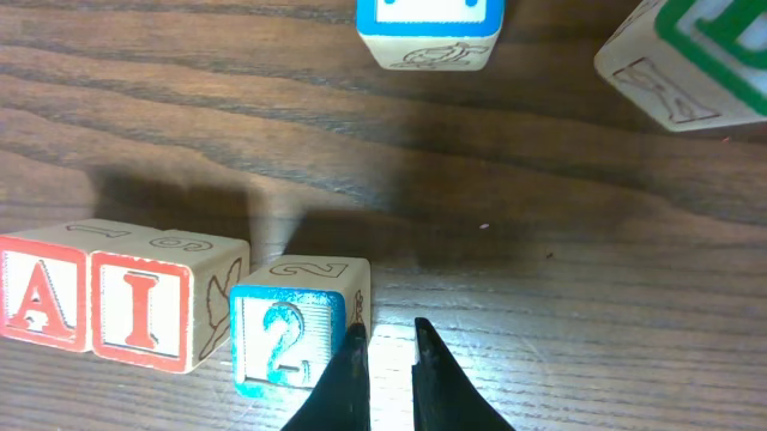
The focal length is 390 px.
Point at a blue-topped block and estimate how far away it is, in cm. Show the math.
Position in the image: (424, 35)
Edges: (361, 35), (496, 35)
Apparent span = 496 - 361 = 135 px
Real span ≈ 2.8 cm
Distance from the camera = focal length × real span / apparent span = 390 × 2.8 / 135 = 8.1 cm
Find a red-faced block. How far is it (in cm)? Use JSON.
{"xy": [43, 253], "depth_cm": 10.2}
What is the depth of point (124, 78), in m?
0.12
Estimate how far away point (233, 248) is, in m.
0.12
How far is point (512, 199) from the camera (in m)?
0.11
